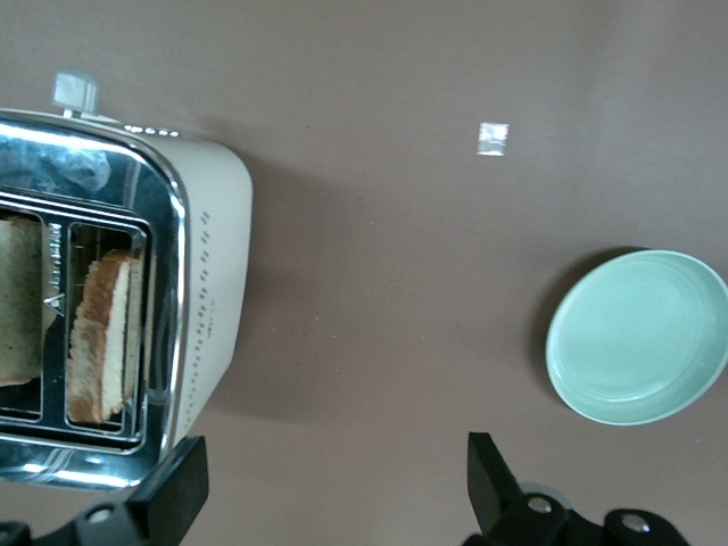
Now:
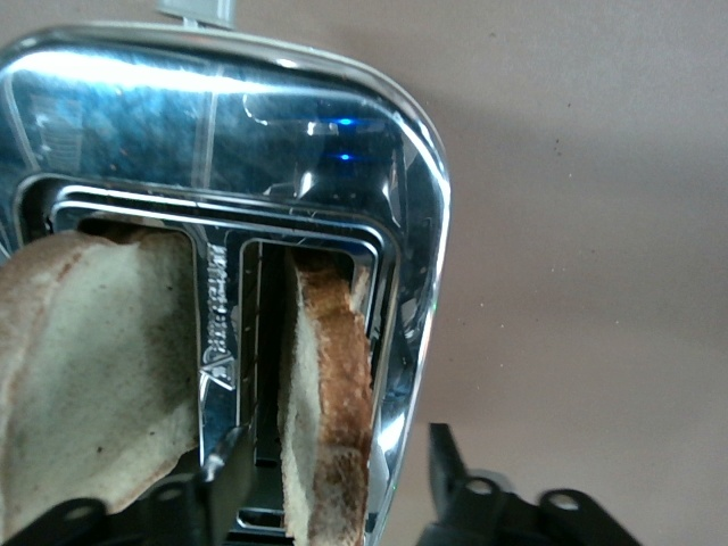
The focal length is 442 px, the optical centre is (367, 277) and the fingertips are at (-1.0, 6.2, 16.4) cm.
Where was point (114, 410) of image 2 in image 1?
out of view
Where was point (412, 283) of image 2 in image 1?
[164, 251]
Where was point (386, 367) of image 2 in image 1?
[153, 301]
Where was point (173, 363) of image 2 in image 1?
[34, 306]
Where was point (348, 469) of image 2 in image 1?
[93, 332]
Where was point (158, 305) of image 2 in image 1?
[24, 263]
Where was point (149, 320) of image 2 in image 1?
[16, 270]
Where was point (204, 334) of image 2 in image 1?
[46, 279]
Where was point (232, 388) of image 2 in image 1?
[63, 315]
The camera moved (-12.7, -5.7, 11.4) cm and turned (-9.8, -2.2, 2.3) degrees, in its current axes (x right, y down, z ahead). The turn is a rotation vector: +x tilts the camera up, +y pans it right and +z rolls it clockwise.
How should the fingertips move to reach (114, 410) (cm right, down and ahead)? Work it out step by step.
Match in image 1: out of view, so can't triangulate
Depth by eye ≈ 14.5 cm
Right of the camera = (x − centre x) × depth / focal length = (114 − 367) × 14.5 / 442 = -8.3 cm
Down from the camera = (y − centre y) × depth / focal length = (410 − 277) × 14.5 / 442 = 4.4 cm
From the fingertips = (right, down, depth) − fingertips = (-8.3, 4.4, 14.5) − (-1.0, 6.2, 16.4) = (-7.3, -1.8, -1.9) cm
Between the fingers? no
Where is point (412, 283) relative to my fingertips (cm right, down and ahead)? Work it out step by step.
Match in image 1: (164, 251)
Lens distortion: small
Corrected for the turn = (164, 251) rotated by (9.8, 2.2, -2.3) degrees = (177, 183)
Disparity in x = 177 − 412 = -235 px
Pixels from centre = 177 − 367 = -190 px
Depth = (focal length × move right − pixels from centre × move ahead) / disparity = (442 × (-12.7) − (-190) × 11.4) / (-235) = (-5613.4 − (-2166)) / (-235) = -3447.4 / (-235) = 14.7 cm
Right of the camera = (x − centre x) × depth / focal length = (412 − 367) × 14.7 / 442 = 1.5 cm
Down from the camera = (y − centre y) × depth / focal length = (283 − 277) × 14.7 / 442 = 0.2 cm
From the fingertips = (right, down, depth) − fingertips = (1.5, 0.2, 14.7) − (-1.0, 6.2, 16.4) = (2.5, -6.0, -1.7) cm
Between the fingers? no
